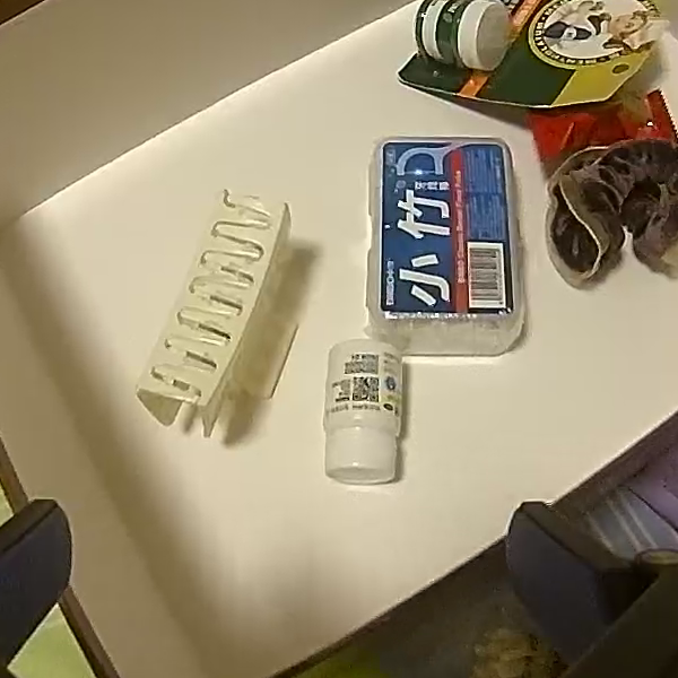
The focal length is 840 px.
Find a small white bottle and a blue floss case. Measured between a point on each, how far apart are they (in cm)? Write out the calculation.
Small white bottle: pixel (365, 407), depth ≈ 28.8 cm
Blue floss case: pixel (448, 244), depth ≈ 30.6 cm
Gap across the image ≈ 6.6 cm
Depth gap = 30.6 − 28.8 = 1.8 cm
Straight-line distance = √(gap across the image² + depth gap²) = √(6.6² + 1.8²) = 6.8 cm
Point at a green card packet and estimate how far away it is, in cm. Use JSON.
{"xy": [555, 36], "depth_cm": 35.5}
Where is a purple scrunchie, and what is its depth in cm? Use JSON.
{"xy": [628, 205], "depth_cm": 31.4}
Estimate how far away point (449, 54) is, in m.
0.35
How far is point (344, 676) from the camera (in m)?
0.27
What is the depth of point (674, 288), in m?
0.32
